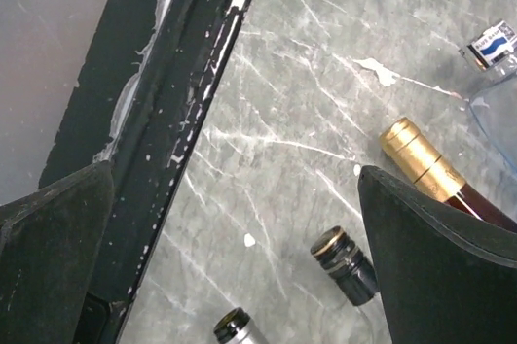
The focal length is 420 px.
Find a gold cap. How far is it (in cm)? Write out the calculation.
Location: (409, 149)
Edge pixels: (390, 127), (451, 195)
Size in pixels = √((451 - 390)² + (195 - 127)²) = 91 px
True size ≈ 6.2 cm
Distance = focal length × true size / size in pixels = 420 × 6.2 / 91 = 28.6 cm
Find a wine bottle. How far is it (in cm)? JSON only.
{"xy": [437, 180], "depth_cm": 29.5}
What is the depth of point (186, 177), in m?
0.362
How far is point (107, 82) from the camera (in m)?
0.371
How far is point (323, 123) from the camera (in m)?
0.351
